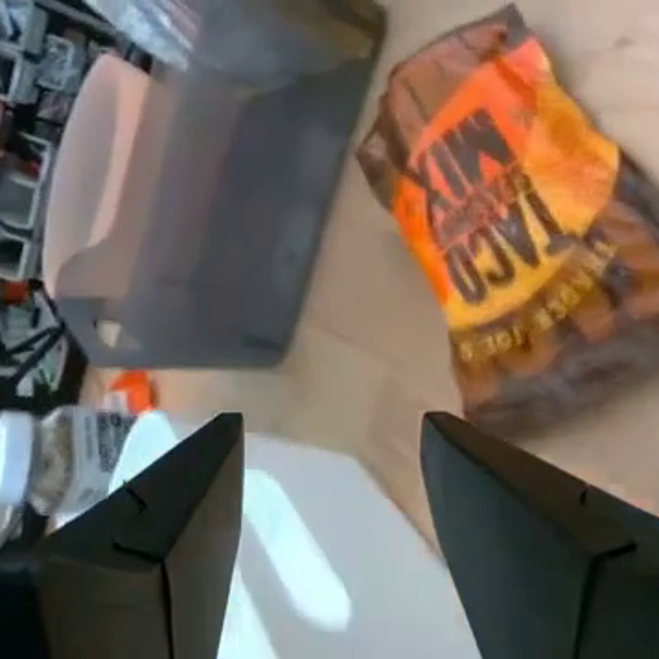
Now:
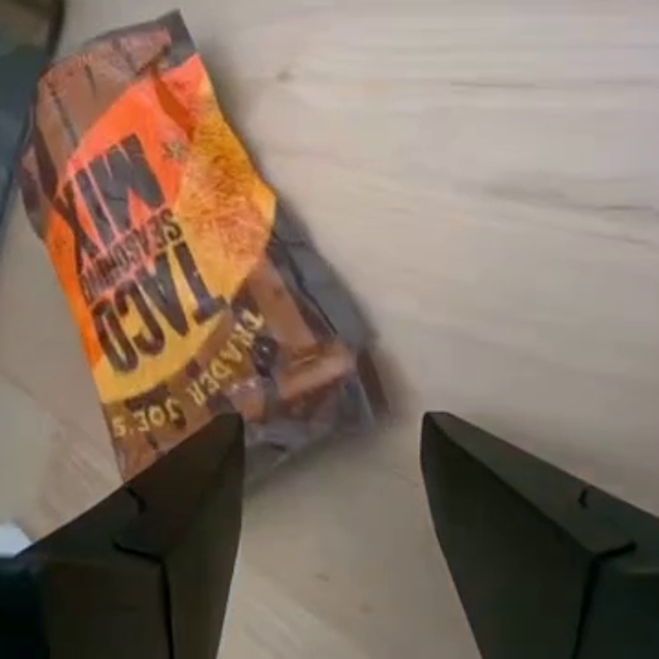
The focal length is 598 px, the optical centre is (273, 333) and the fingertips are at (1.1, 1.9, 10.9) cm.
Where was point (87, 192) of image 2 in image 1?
[440, 158]
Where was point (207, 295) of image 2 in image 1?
[558, 232]
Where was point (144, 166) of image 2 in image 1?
[494, 132]
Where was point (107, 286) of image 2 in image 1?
[460, 233]
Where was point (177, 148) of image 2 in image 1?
[523, 115]
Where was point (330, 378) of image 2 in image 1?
out of view
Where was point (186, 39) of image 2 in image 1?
[522, 26]
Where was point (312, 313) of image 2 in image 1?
out of view
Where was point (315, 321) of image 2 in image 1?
out of view
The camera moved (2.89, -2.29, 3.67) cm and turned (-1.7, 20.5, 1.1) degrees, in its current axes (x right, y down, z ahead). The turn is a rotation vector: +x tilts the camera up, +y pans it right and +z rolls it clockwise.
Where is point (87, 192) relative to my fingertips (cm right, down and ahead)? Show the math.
In image 1: (440, 158)
Lens distortion: small
Without the rotation = (440, 158) rotated by (1.7, -20.5, -1.1) degrees = (219, 143)
Parallax in x = 219 - 87 = 132 px
Pixels from centre = 219 - 273 = -54 px
Depth = (focal length × move right - pixels from centre × move ahead) / parallax = (598 × 2.89 - (-54) × 3.67) / 132 = (1728.22 - (-198.18)) / 132 = 1926.4 / 132 = 14.6 cm
Right of the camera = (x - centre x) × depth / focal length = (87 - 273) × 14.6 / 598 = -4.5 cm
Down from the camera = (y - centre y) × depth / focal length = (192 - 333) × 14.6 / 598 = -3.4 cm
From the fingertips = (right, down, depth) - fingertips = (-4.5, -3.4, 14.6) - (1.1, 1.9, 10.9) = (-5.6, -5.3, 3.7) cm
Between the fingers? no
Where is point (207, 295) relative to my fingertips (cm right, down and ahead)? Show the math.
In image 1: (558, 232)
Lens distortion: small
Without the rotation = (558, 232) rotated by (1.7, -20.5, -1.1) degrees = (324, 221)
Parallax in x = 324 - 207 = 117 px
Pixels from centre = 324 - 273 = 51 px
Depth = (focal length × move right - pixels from centre × move ahead) / parallax = (598 × 2.89 - 51 × 3.67) / 117 = (1728.22 - 187.17) / 117 = 1541.05 / 117 = 13.2 cm
Right of the camera = (x - centre x) × depth / focal length = (207 - 273) × 13.2 / 598 = -1.5 cm
Down from the camera = (y - centre y) × depth / focal length = (295 - 333) × 13.2 / 598 = -0.8 cm
From the fingertips = (right, down, depth) - fingertips = (-1.5, -0.8, 13.2) - (1.1, 1.9, 10.9) = (-2.6, -2.7, 2.3) cm
Between the fingers? no
